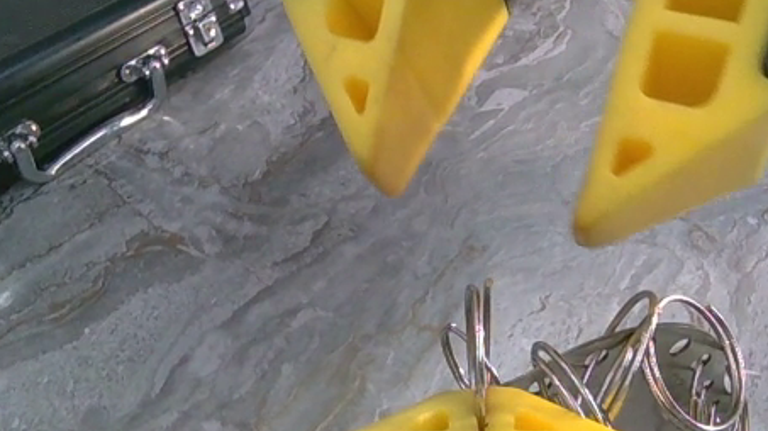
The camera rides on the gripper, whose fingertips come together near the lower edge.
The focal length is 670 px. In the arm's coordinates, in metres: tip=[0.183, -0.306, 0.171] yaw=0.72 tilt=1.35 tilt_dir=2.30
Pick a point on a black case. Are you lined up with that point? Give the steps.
Black case: at (55, 41)
Spot straight below the gripper: below the image
Gap right in the image ≈ -0.253 m
Gap up in the image ≈ 0.302 m
Image right, in the arm's axes = (cos(yaw), sin(yaw)) = (cos(0.72), sin(0.72)) = (0.752, 0.659)
Image up, in the arm's axes = (-sin(yaw), cos(yaw)) = (-0.659, 0.752)
Move = gap right × image right + gap up × image up = -0.253 × (0.752, 0.659) + 0.302 × (-0.659, 0.752) = (-0.389, 0.060) m
Goal = tip + move = (0.183, -0.306) + (-0.389, 0.060) = (-0.206, -0.246) m
Distance to move = √((-0.389)² + 0.060²) = 0.394 m
Lined up (within 0.02 m)? 0.394 ≥ 0.02, so no
